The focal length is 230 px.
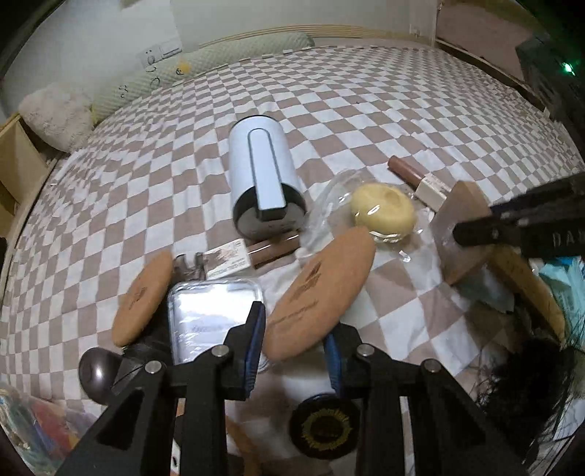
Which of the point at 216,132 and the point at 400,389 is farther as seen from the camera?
the point at 216,132

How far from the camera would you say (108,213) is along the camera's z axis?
0.810 feet

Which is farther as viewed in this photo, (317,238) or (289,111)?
(289,111)

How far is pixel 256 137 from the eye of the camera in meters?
0.191

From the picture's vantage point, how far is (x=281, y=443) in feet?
0.372

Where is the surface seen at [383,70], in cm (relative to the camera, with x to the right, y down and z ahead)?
(25.7, -49.9, 43.2)

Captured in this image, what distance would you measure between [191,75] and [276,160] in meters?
0.715

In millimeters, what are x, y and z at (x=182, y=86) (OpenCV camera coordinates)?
(-332, -507, 497)

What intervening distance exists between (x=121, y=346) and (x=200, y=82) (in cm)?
70.0

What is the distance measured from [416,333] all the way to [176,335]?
0.590ft

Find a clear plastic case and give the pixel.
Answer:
(212, 315)

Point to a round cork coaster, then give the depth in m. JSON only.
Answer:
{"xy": [322, 293], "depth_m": 0.102}

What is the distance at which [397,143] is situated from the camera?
0.833 feet

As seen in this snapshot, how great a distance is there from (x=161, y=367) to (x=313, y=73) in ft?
2.039

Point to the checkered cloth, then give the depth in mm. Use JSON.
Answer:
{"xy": [366, 110], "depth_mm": 304}

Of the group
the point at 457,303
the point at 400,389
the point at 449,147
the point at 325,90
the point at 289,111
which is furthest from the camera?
the point at 325,90

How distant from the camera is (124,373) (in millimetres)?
112

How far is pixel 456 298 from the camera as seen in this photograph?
146 mm

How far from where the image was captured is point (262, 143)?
0.186m

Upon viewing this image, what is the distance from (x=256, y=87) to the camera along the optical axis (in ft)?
1.308
